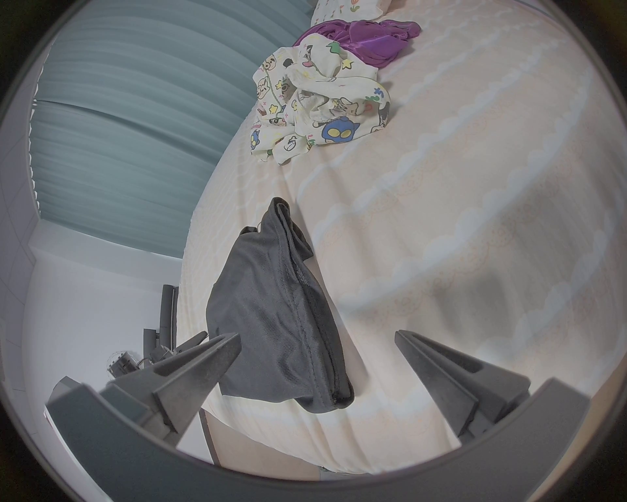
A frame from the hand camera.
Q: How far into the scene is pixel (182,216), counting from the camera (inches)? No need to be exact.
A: I'd say 66 inches.
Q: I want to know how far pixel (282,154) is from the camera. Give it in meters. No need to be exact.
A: Roughly 0.26 meters from the viewpoint.
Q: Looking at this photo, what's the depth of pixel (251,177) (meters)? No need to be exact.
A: It's 0.38 meters away.
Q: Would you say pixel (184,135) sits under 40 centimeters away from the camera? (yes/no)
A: No
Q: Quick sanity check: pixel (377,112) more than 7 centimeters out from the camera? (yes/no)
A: Yes
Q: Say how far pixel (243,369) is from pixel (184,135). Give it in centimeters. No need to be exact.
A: They're about 172 centimeters apart.
